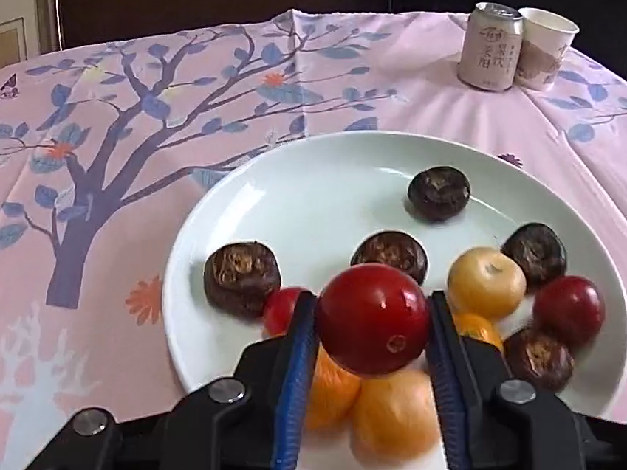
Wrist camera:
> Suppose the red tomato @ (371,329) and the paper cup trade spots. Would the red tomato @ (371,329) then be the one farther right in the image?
yes
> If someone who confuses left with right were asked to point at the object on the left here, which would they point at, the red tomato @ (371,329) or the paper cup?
the paper cup
